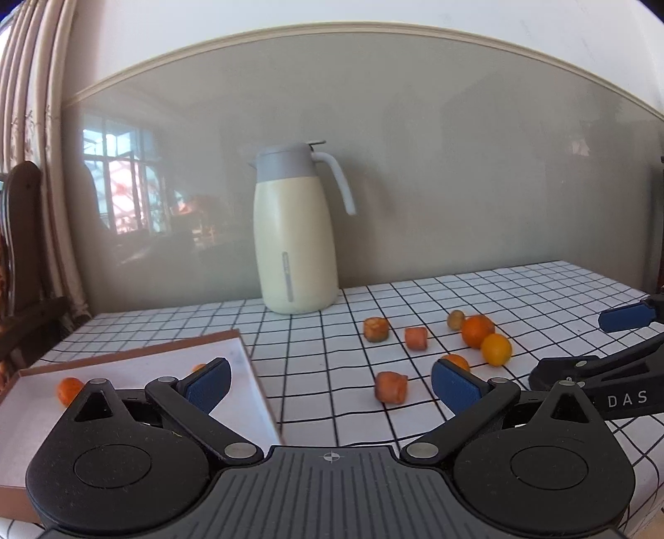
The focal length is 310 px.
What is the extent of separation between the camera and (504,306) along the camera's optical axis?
45.4 centimetres

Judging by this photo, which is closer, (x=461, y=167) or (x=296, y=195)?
(x=296, y=195)

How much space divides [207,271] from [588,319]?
28.32 inches

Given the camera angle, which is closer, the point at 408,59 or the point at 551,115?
the point at 408,59

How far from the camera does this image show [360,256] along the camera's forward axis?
640 millimetres

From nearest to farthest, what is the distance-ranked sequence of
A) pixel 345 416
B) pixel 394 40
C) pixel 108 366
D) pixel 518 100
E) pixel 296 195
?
pixel 345 416, pixel 108 366, pixel 296 195, pixel 394 40, pixel 518 100

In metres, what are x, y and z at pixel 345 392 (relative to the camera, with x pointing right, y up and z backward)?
(0.015, -0.108, -0.305)

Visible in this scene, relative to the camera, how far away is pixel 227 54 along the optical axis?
502 millimetres

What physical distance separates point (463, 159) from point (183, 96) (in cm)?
62.6

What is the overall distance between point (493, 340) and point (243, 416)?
27.1cm

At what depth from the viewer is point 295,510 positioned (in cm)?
4.4

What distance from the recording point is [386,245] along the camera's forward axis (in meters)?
0.64

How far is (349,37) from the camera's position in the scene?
50.9 cm

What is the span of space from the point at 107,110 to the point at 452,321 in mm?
844

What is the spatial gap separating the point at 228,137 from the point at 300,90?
0.579 ft

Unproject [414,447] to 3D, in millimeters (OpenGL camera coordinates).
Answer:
(19, -37, -62)

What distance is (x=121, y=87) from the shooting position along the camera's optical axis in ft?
1.61

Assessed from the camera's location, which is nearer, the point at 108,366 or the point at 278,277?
the point at 108,366

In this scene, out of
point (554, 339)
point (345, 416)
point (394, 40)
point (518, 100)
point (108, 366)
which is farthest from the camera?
point (518, 100)

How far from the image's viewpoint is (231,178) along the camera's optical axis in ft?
1.91

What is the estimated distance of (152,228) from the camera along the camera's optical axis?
59.5cm

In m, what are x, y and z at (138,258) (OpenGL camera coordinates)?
(-0.439, 0.065, -0.609)

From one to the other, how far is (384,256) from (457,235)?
0.18 m
